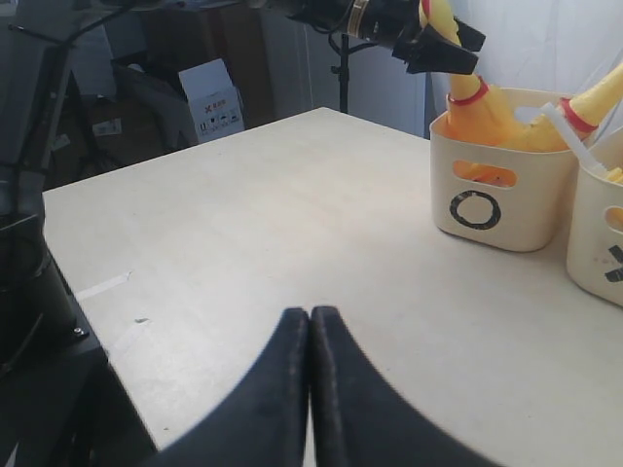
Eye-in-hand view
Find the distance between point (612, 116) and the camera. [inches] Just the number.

26

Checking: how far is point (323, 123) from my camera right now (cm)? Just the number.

111

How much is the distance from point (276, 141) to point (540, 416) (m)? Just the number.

0.75

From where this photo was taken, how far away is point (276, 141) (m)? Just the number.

1.03

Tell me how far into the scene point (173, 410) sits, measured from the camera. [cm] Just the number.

45

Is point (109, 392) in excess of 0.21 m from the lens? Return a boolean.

true

